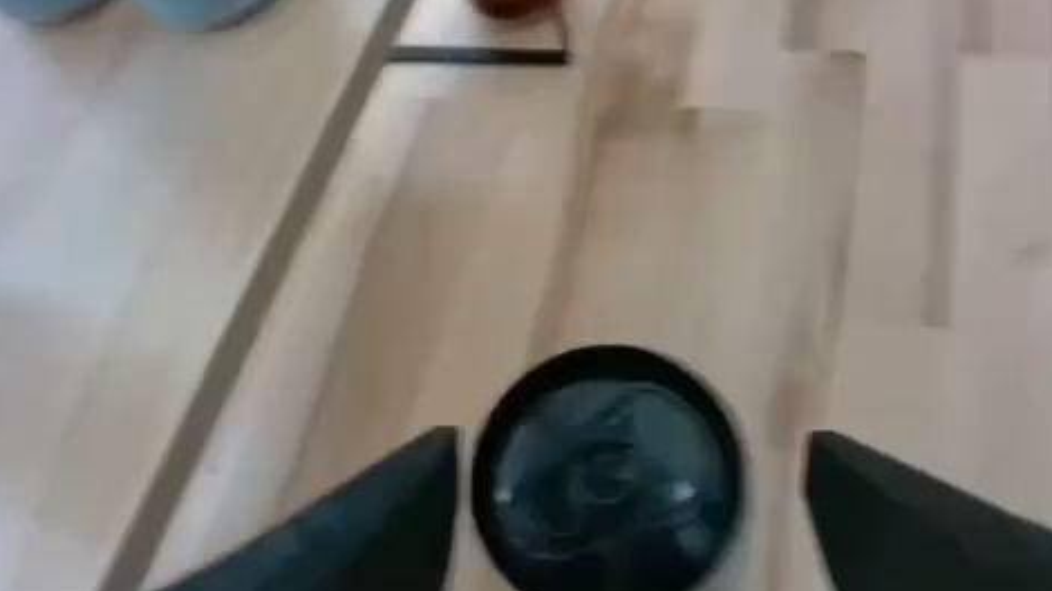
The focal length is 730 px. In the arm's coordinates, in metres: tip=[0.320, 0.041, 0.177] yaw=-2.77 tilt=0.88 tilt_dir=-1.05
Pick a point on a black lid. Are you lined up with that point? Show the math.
Black lid: at (609, 448)
Where the gripper would land if lowered straight down: (652, 513)
Error right in the image ≈ -0.007 m
Error up in the image ≈ 0.012 m
Image right, in the arm's axes = (cos(yaw), sin(yaw)) = (cos(-2.77), sin(-2.77)) = (-0.932, -0.363)
Image up, in the arm's axes = (-sin(yaw), cos(yaw)) = (0.363, -0.932)
Move = error right · image right + error up · image up = -0.007 · (-0.932, -0.363) + 0.012 · (0.363, -0.932) = (0.011, -0.009) m
Goal = tip + move = (0.320, 0.041) + (0.011, -0.009) = (0.331, 0.032) m
Length of the move = √(0.011² + (-0.009)²) = 0.014 m
Lined up (within 0.02 m)? 0.014 < 0.02, so yes
